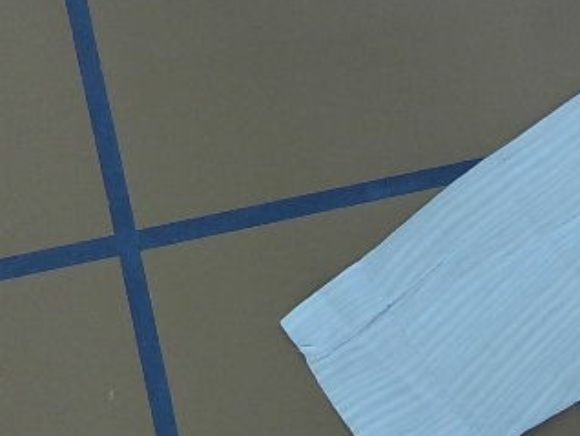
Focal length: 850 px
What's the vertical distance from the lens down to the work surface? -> About 40.2 centimetres
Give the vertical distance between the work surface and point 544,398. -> About 0.0 centimetres
